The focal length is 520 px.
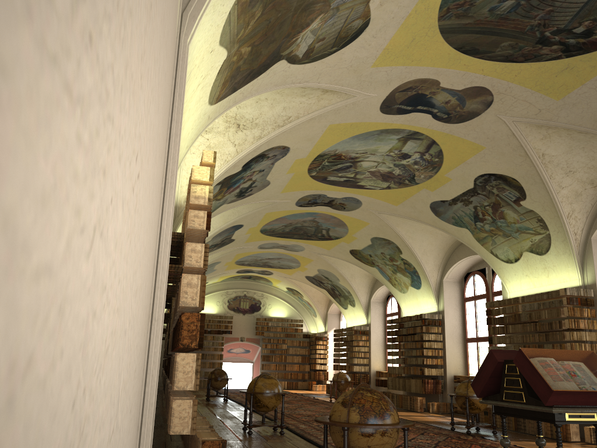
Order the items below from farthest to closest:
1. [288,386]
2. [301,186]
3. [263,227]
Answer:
[288,386] > [263,227] > [301,186]

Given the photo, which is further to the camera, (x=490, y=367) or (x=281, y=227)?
(x=281, y=227)

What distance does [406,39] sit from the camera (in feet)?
30.0

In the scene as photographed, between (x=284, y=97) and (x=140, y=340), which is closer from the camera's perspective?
(x=140, y=340)

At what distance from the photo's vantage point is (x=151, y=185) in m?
2.21

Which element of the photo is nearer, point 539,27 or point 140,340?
point 140,340

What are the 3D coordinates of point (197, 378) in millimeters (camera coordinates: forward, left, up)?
(7085, 1378, -1980)

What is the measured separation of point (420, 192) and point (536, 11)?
843 cm

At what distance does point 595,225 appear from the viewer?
46.1ft

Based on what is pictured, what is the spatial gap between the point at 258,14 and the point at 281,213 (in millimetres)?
14330

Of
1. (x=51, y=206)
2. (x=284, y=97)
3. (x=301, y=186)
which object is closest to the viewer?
(x=51, y=206)

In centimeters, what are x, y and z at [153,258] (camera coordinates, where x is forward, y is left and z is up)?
(336, 95, -15)

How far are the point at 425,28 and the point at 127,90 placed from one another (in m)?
8.97

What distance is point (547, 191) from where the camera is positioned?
44.8ft

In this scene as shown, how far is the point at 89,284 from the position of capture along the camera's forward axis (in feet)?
2.32

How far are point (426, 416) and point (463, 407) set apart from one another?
469 cm

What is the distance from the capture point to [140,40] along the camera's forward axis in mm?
1111

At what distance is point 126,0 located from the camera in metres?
0.82

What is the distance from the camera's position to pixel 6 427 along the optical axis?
0.37m

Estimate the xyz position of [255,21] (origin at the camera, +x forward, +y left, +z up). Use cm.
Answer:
(607, 51, 250)

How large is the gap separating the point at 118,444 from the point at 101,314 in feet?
3.14

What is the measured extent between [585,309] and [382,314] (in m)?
15.8

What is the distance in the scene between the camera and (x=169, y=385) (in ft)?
34.7
